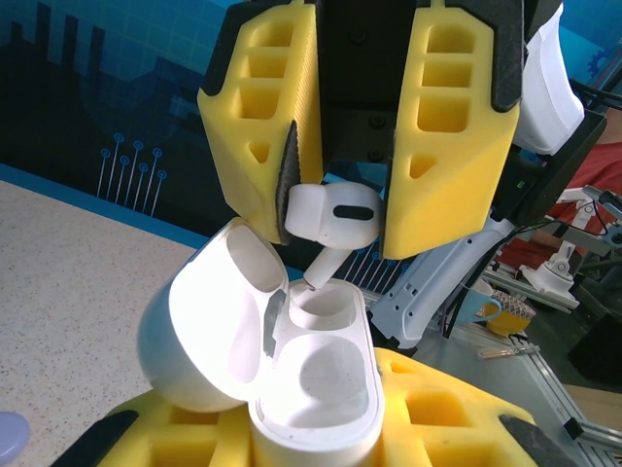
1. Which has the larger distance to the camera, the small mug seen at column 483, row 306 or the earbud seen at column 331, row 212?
The small mug
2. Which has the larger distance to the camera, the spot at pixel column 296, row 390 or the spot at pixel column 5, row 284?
The spot at pixel column 5, row 284
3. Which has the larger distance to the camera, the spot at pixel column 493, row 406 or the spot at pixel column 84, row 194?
The spot at pixel column 84, row 194
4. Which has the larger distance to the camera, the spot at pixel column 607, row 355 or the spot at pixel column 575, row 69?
The spot at pixel column 607, row 355
